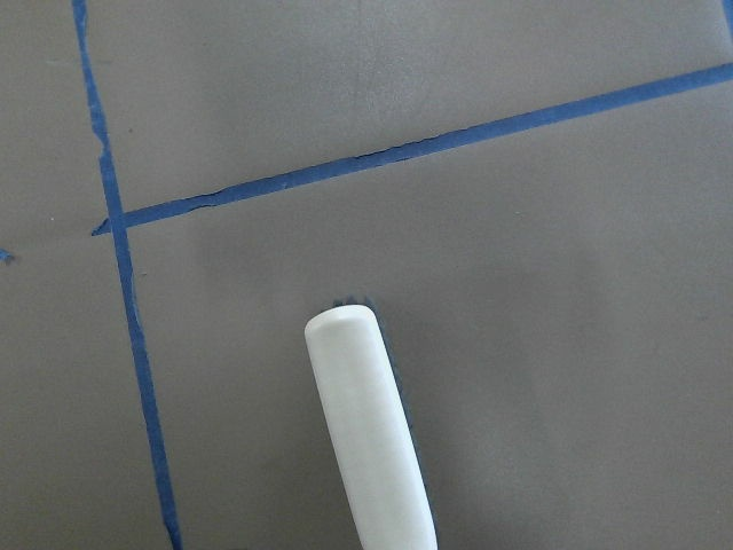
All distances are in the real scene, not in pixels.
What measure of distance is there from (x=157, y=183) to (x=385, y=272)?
16.1 centimetres

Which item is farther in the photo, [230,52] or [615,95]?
[230,52]

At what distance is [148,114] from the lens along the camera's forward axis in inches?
13.78

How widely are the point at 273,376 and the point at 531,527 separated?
7.10 inches

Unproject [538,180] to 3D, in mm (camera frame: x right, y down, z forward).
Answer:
(104, -57, 323)

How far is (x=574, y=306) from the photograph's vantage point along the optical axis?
1.044 ft

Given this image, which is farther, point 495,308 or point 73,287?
point 73,287

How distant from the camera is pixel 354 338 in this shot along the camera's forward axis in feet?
0.991

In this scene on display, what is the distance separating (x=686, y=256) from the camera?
31.3 cm

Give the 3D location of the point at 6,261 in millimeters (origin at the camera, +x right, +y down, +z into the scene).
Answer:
(-243, -8, 355)

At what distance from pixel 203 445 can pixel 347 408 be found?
10.7cm

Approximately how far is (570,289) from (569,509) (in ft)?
0.427

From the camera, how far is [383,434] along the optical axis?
0.967ft

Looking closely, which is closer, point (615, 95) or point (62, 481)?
point (615, 95)

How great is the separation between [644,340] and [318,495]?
8.56 inches

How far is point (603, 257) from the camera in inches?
12.51

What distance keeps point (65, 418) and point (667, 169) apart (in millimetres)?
410

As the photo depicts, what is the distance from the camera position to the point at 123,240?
348 mm

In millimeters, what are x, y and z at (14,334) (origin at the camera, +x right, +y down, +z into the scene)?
(-236, 41, 352)

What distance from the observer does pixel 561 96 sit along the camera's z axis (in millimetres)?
324

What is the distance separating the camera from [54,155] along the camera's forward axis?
13.97 inches
